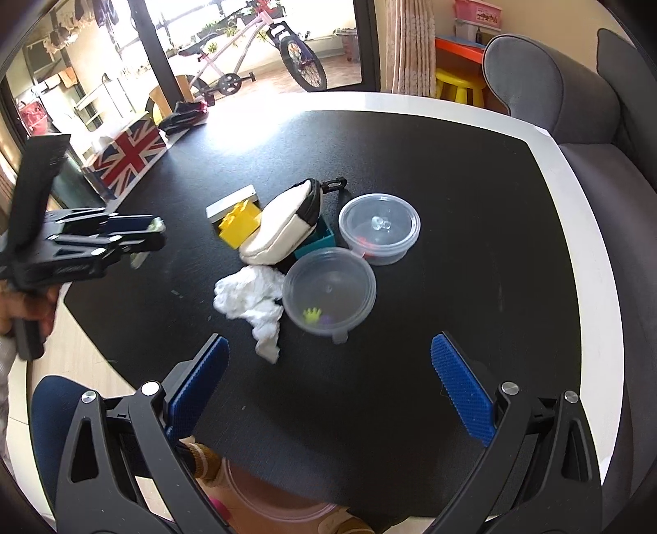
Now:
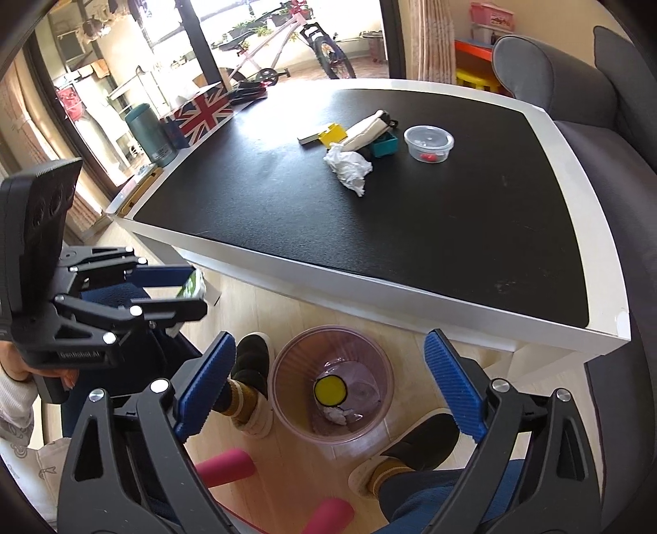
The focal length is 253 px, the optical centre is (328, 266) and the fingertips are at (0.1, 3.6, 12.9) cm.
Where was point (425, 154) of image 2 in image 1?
[376, 254]
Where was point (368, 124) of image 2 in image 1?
[284, 219]
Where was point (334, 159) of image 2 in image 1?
[227, 303]
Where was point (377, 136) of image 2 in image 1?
[298, 242]
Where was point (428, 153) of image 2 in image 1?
[381, 253]
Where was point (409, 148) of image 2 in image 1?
[351, 247]
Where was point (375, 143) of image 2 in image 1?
[299, 249]
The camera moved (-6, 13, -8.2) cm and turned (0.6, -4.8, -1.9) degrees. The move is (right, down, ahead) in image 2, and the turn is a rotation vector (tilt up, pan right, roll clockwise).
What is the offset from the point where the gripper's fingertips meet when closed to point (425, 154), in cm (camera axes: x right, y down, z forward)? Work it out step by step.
In image 1: (376, 254)
Lens distortion: too large to triangulate
Estimated depth ≈ 25.4 cm
Right of the camera ≈ 11.1 cm
Down from the camera ≈ -12.8 cm
Offset = (right, down, depth) - fingertips = (11.1, -12.8, 25.4) - (0.1, 3.6, 12.9) = (11.0, -16.4, 12.5) cm
Between the fingers? no
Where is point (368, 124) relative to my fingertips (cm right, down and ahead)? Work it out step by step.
In image 1: (284, 219)
Lens distortion: too large to triangulate
Estimated depth ≈ 24.1 cm
Right of the camera ≈ 4.4 cm
Down from the camera ≈ -15.4 cm
Offset = (right, down, depth) - fingertips = (4.4, -15.4, 24.1) - (0.1, 3.6, 12.9) = (4.3, -19.0, 11.2) cm
Between the fingers? no
